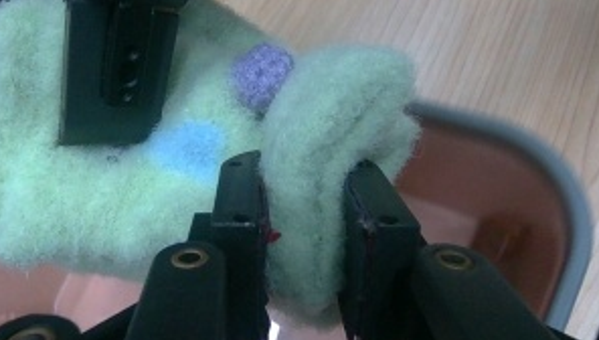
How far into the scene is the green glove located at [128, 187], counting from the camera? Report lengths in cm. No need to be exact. 11
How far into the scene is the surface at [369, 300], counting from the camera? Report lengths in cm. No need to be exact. 8
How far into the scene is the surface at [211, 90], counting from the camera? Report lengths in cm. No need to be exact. 11
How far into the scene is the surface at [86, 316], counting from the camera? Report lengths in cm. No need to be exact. 27
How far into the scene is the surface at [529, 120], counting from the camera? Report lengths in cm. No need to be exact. 24
